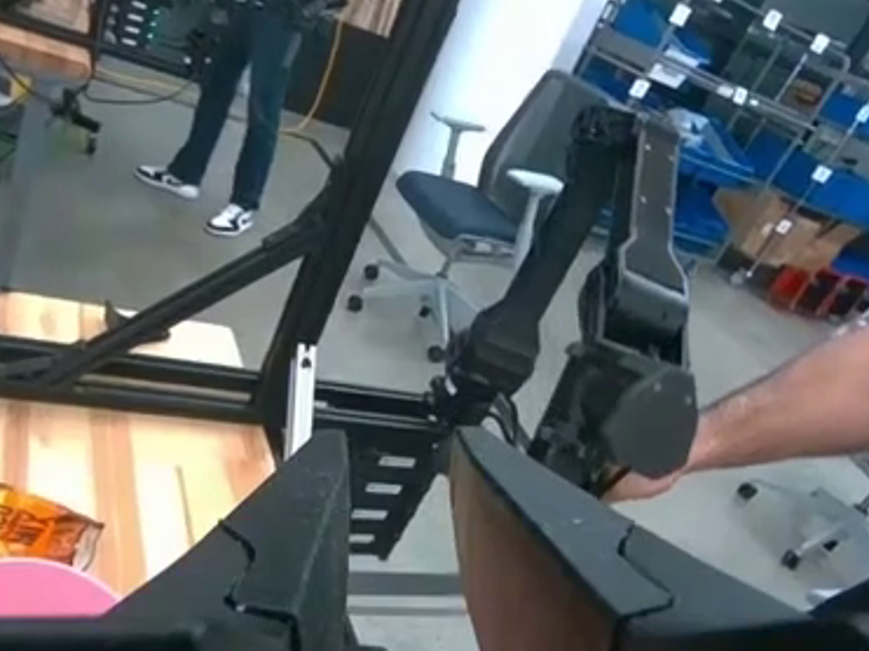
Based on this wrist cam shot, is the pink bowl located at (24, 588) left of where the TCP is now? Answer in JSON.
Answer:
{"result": true}
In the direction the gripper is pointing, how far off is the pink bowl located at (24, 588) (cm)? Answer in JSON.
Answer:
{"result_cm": 29.0}
